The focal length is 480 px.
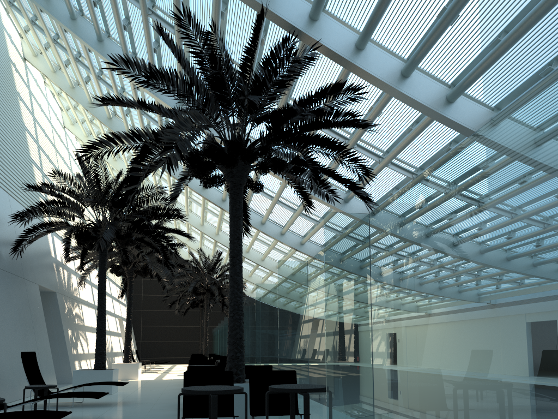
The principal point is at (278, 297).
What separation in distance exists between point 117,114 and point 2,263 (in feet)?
33.7

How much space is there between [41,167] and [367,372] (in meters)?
17.9

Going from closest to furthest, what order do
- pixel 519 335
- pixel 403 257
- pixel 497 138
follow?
pixel 519 335
pixel 497 138
pixel 403 257

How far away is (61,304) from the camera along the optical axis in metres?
17.2

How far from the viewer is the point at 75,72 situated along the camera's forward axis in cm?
1885

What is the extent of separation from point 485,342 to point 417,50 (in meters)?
6.69

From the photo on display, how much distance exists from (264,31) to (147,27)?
138 inches

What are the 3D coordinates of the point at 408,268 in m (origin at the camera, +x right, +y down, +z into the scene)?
(1.14, -0.26, 4.17)

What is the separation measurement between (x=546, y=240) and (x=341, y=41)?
24.0ft

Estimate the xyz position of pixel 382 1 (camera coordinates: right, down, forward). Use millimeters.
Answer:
(1602, -4588, 7370)

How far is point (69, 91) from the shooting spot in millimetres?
19556

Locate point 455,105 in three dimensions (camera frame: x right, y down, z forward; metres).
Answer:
(3.24, -3.54, 8.73)

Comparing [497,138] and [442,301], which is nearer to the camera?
[497,138]

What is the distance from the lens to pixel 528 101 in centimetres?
269

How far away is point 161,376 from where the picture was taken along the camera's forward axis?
2110 cm

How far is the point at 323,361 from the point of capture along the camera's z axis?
685 centimetres

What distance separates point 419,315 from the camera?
3956 mm

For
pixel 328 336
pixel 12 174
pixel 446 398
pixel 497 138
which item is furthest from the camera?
pixel 12 174

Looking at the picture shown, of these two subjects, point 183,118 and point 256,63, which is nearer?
point 183,118

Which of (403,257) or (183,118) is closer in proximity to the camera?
(403,257)

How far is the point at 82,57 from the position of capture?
1687 centimetres

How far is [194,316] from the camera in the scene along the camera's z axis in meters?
38.0

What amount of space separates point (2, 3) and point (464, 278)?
845 inches
